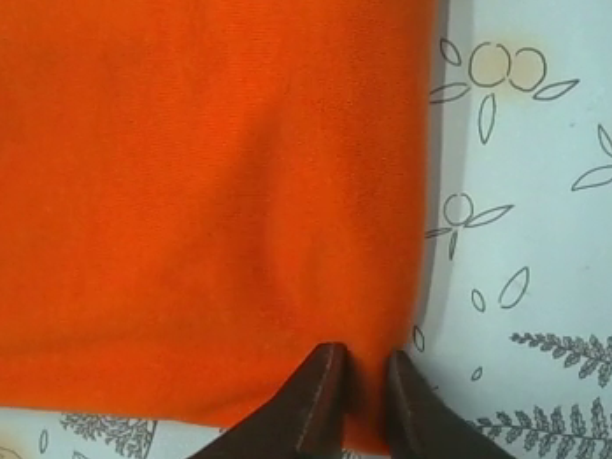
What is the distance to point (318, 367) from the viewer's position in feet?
0.417

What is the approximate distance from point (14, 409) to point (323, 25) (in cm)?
12.5

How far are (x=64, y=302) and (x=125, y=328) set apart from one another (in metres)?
0.016

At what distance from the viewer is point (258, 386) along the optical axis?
0.155 m

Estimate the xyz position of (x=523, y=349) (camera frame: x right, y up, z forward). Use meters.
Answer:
(0.046, -0.026, 0.142)

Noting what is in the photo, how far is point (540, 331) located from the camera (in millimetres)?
141

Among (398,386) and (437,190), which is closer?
(398,386)

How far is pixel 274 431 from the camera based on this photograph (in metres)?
0.093

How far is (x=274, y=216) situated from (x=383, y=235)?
0.025m

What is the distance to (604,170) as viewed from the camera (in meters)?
0.138

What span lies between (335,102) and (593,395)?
8.1cm

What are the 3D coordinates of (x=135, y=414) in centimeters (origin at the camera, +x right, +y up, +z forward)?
(-4.1, -4.5, 16.7)

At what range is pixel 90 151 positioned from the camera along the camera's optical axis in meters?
0.164

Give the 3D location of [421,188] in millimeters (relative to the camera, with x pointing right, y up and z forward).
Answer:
(25, 9, 147)

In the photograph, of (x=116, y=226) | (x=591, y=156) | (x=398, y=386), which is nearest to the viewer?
(x=398, y=386)

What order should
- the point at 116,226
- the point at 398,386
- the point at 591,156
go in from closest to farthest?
1. the point at 398,386
2. the point at 591,156
3. the point at 116,226

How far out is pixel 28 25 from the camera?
168 millimetres

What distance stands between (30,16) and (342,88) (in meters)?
0.077

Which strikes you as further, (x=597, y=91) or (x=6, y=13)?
(x=6, y=13)

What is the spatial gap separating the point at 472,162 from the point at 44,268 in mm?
103

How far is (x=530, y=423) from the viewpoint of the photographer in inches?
5.54

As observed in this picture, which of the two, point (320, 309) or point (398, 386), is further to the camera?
point (320, 309)

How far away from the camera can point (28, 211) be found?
169mm
